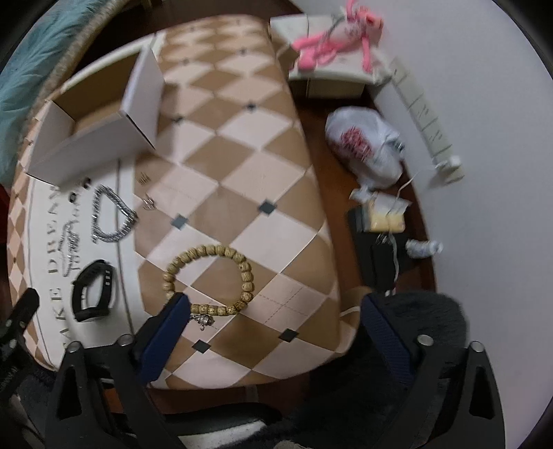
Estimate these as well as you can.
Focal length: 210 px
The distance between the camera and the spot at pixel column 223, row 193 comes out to 19 cm.
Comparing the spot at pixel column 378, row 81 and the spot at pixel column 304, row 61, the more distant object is the spot at pixel column 378, row 81.
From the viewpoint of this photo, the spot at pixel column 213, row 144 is 20 cm away.
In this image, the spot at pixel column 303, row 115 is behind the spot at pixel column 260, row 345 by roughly 52 cm.
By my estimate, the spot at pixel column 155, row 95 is 18 cm from the camera.
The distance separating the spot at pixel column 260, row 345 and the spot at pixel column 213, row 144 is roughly 20 cm.
